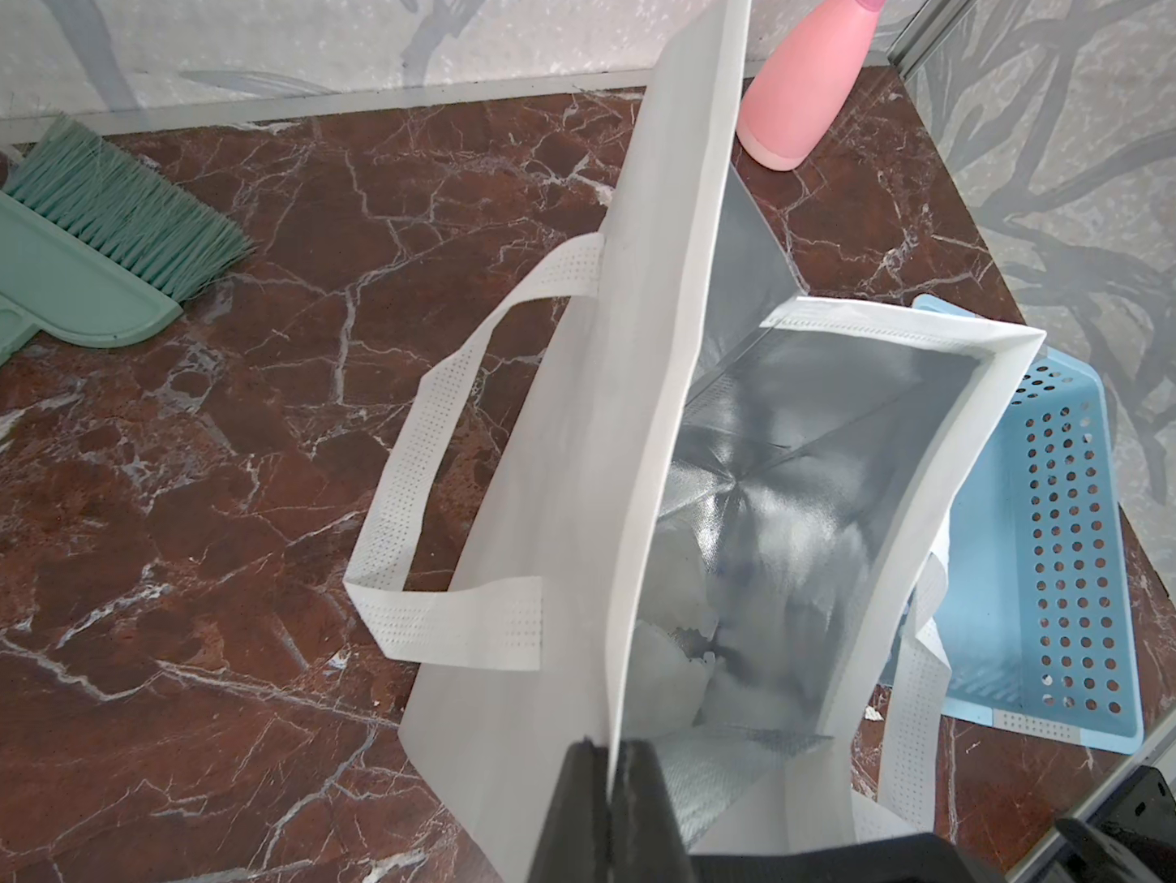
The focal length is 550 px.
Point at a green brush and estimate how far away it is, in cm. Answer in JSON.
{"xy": [87, 246], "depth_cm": 33.4}
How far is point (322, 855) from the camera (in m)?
0.302
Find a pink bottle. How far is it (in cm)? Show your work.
Position in the image: (796, 96)
Opposite edges: (782, 42), (852, 86)
Span in pixels = sqrt((852 - 782)**2 + (86 - 42)**2) = 83 px
Actual span ~ 7.0 cm
Distance = focal length * actual span / span in pixels = 550 * 7.0 / 83 = 46.4 cm
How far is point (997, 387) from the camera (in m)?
0.201
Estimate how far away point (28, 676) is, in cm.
28.4
